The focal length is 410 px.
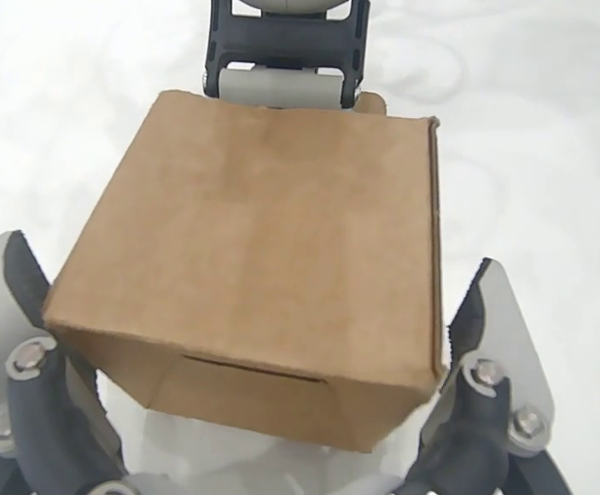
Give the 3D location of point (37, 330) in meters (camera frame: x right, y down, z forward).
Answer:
(-0.057, 0.018, 0.084)

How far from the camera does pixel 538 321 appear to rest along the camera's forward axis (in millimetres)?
171

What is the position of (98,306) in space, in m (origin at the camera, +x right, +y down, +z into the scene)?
(-0.043, 0.013, 0.085)

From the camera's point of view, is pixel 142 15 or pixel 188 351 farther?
pixel 142 15

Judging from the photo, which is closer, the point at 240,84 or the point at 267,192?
the point at 267,192

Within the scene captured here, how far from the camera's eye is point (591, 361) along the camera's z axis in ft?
0.533

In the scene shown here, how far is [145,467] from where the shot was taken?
137mm

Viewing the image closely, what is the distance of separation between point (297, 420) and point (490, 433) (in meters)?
0.052

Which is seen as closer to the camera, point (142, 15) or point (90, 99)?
point (90, 99)

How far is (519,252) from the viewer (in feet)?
0.623

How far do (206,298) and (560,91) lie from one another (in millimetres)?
267

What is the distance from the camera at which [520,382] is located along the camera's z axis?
0.090 metres

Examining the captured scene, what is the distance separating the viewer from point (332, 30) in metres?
0.126

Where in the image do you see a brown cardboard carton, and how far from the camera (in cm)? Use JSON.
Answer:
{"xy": [268, 194], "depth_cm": 10.3}

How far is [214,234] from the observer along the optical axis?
0.313 ft

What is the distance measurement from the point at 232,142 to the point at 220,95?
3.0cm

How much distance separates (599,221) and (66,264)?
22.7 cm

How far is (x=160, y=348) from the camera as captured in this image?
0.082 m
